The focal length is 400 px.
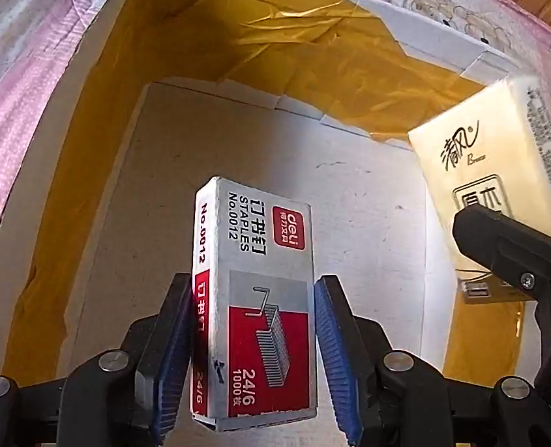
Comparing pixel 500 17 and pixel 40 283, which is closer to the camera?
pixel 40 283

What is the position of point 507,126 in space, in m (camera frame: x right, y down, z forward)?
(0.070, -0.027, 0.103)

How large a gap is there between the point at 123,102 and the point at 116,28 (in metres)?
0.056

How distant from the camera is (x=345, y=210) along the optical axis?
0.268 metres

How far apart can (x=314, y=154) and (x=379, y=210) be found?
0.196ft

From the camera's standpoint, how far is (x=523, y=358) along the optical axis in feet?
0.533

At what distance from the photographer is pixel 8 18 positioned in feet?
0.755

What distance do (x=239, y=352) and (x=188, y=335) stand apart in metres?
0.014

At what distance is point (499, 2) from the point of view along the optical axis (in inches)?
15.93

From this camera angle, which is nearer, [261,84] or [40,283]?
[40,283]

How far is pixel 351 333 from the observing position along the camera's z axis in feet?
0.303

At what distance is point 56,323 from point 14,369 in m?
0.045

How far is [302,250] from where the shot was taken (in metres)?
0.125

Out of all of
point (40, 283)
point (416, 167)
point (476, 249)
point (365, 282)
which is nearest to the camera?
point (476, 249)

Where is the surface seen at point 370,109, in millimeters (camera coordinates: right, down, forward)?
(65, -76, 258)

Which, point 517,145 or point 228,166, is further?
point 228,166

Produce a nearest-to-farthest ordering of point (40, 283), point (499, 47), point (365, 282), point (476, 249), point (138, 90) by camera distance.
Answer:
point (476, 249), point (40, 283), point (138, 90), point (365, 282), point (499, 47)

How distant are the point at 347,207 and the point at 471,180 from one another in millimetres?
148

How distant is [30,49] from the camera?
9.55 inches

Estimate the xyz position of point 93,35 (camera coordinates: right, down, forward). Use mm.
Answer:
(-72, -73, 134)

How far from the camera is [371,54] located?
211mm

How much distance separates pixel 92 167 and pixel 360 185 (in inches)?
6.98

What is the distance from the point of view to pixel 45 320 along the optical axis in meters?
0.153
